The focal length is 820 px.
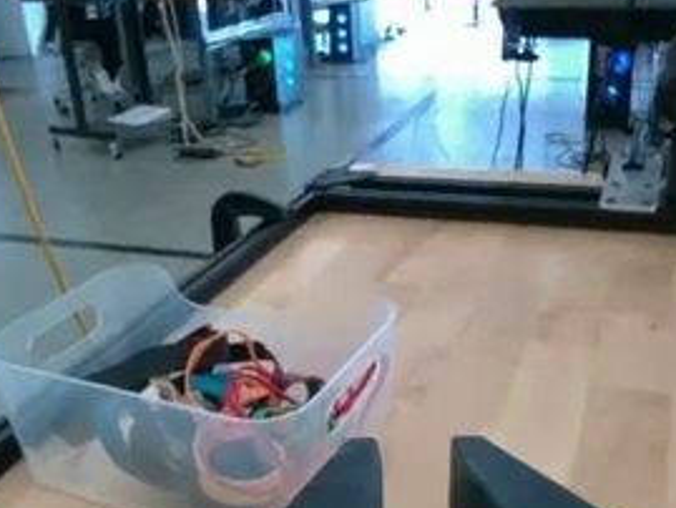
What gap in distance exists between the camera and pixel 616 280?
640 millimetres

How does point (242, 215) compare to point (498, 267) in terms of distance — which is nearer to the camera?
point (498, 267)

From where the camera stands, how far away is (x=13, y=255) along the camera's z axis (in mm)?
3193

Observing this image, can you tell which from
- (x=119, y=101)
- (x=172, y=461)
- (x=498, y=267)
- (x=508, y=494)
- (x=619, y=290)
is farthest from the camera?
(x=119, y=101)

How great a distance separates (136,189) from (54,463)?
11.770 ft

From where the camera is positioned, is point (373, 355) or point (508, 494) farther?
point (373, 355)

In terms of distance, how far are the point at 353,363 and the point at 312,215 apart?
1.501 ft

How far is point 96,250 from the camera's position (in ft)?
10.381

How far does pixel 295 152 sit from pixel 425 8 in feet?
5.753

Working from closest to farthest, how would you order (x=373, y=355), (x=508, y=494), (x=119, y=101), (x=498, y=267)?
(x=508, y=494) < (x=373, y=355) < (x=498, y=267) < (x=119, y=101)

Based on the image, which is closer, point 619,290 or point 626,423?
point 626,423

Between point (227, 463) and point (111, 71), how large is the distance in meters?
4.988

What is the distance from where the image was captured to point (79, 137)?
186.64 inches

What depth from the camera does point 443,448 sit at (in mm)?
444

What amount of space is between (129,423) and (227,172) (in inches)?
145.90

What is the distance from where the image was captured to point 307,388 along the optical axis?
428 mm

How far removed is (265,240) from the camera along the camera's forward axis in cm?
74.5

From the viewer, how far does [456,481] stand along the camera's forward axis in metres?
0.096

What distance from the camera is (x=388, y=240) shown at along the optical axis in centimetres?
75.2

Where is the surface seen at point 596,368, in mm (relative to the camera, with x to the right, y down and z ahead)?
(165, 74, 517)

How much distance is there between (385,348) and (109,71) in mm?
4929

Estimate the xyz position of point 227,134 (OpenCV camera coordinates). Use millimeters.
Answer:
(-607, -645, 4518)

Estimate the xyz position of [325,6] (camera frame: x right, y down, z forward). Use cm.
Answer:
(-8.1, -153.6, 521.8)
